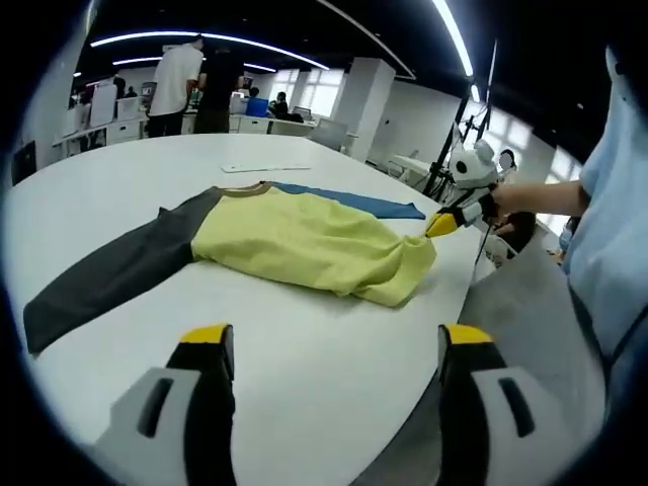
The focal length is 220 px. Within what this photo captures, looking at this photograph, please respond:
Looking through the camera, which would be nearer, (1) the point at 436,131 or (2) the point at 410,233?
(2) the point at 410,233

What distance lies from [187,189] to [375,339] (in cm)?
42.5

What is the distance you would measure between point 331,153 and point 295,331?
98.5 cm

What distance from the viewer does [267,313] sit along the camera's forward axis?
20.2 cm

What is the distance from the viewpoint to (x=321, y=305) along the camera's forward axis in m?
0.23

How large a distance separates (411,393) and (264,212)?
1.090 ft

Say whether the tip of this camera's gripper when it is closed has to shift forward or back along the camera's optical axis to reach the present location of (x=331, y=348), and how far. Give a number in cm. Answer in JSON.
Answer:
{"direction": "forward", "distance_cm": 6.5}

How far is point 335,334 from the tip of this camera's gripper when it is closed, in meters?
0.09

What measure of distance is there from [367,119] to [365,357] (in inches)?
188.59

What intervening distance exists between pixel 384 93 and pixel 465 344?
17.099 ft

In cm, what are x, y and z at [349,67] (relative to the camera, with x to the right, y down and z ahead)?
(43.9, -458.0, 435.8)

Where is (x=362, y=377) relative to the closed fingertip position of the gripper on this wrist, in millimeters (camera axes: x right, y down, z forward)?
(31, 81, 46)

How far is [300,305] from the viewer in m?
0.23

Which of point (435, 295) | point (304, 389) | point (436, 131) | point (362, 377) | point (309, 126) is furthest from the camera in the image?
point (436, 131)

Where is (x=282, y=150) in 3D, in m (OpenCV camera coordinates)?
(-0.208, -0.363, 0.813)

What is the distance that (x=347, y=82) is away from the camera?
12.811ft

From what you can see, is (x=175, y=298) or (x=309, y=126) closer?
(x=175, y=298)

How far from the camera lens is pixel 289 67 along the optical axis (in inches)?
202.73

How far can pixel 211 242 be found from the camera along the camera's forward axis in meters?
0.23

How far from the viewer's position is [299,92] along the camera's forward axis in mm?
5443

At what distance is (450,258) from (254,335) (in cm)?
42.0

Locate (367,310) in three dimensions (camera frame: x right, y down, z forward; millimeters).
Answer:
(40, 87, 245)

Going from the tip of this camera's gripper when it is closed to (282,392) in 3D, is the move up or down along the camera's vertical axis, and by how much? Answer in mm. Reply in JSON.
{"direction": "down", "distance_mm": 77}

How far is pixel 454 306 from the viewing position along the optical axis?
11.48 inches

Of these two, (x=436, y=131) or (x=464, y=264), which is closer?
(x=464, y=264)

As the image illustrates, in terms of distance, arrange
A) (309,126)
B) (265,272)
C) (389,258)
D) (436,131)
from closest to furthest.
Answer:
(265,272), (389,258), (309,126), (436,131)

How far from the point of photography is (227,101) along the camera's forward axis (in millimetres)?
1514
